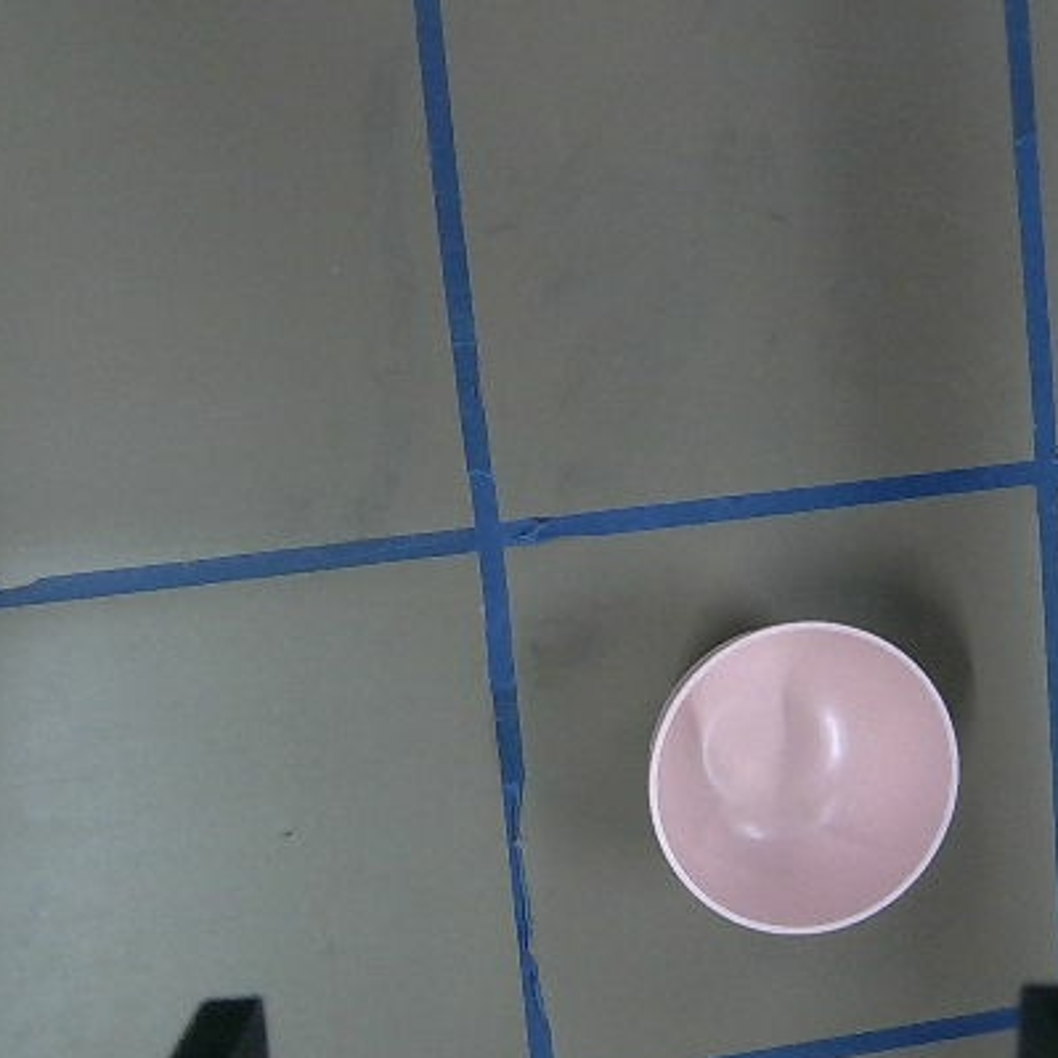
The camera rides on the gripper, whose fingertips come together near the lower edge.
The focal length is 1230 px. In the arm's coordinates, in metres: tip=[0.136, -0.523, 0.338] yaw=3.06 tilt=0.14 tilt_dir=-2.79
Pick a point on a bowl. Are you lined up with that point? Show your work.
Bowl: at (807, 743)
Going straight down, the gripper lands at: (474, 686)
Error right in the picture ≈ 0.137 m
Error up in the picture ≈ -0.029 m
Picture right, in the arm's axes = (cos(yaw), sin(yaw)) = (cos(3.06), sin(3.06)) = (-0.997, 0.082)
Picture up, in the arm's axes = (-sin(yaw), cos(yaw)) = (-0.082, -0.997)
Move = error right × picture right + error up × picture up = 0.137 × (-0.997, 0.082) + (-0.029) × (-0.082, -0.997) = (-0.134, 0.040) m
New position = tip + move = (0.136, -0.523) + (-0.134, 0.040) = (0.002, -0.483) m
Length of the move = √((-0.134)² + 0.040²) = 0.140 m
Lined up (within 0.02 m)? 0.140 ≥ 0.02, so no
